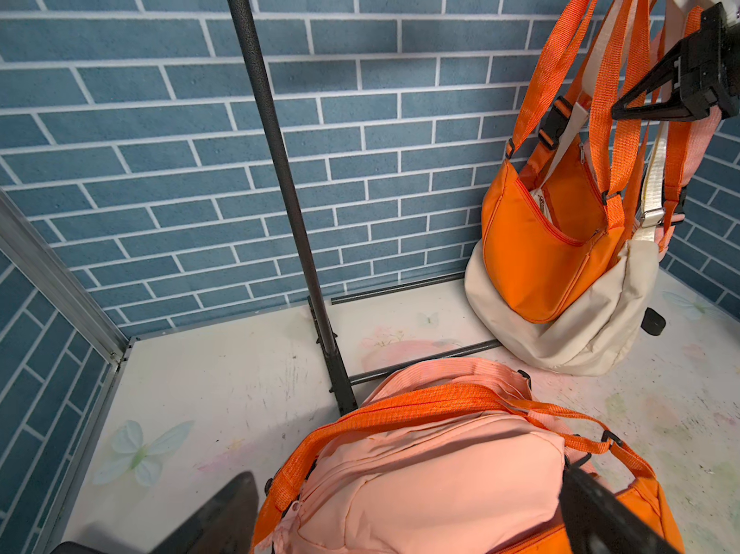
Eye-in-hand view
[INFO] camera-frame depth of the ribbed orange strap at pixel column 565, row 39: 34.4 centimetres
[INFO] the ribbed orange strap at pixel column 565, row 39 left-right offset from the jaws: right by 17.3 centimetres
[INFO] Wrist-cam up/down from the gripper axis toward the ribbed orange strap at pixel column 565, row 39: up
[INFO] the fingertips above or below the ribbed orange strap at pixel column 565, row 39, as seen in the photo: below
